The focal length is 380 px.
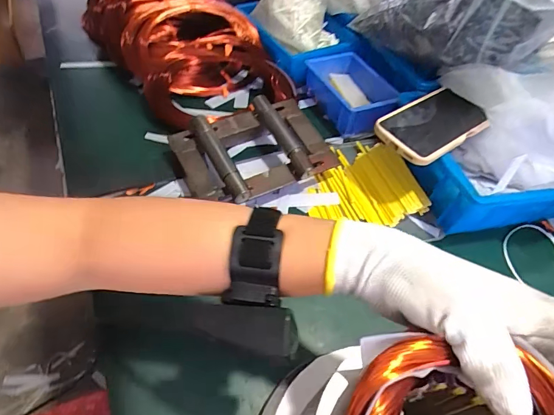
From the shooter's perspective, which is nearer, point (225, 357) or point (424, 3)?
point (225, 357)

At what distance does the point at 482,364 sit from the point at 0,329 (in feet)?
4.236

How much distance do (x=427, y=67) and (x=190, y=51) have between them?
0.358 metres

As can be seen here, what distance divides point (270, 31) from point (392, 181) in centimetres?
35.7

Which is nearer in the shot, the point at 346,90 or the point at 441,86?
the point at 441,86

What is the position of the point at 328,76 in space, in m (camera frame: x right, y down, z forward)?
(0.086, -0.222, 0.635)

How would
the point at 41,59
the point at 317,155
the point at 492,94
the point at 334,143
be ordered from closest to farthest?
1. the point at 492,94
2. the point at 317,155
3. the point at 334,143
4. the point at 41,59

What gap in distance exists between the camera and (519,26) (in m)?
0.520

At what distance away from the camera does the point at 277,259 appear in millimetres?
255

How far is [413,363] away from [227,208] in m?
0.155

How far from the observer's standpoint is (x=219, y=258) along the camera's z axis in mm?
265

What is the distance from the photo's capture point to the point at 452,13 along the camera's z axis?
1.602 feet

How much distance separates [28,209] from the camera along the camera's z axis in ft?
0.803

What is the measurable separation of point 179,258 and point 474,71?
439 mm

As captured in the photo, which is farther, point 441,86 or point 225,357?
point 441,86

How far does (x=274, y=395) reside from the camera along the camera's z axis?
0.353 meters

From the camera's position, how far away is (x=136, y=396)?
347mm

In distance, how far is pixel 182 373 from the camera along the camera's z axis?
364mm

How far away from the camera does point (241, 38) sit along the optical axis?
0.639 metres

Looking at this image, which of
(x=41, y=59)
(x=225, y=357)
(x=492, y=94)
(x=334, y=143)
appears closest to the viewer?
(x=225, y=357)

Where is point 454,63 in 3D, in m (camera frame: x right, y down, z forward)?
(0.233, -0.191, 0.508)

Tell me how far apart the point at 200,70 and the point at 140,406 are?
51.2 cm

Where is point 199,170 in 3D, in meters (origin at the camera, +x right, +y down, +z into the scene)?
(-0.106, -0.051, 0.504)
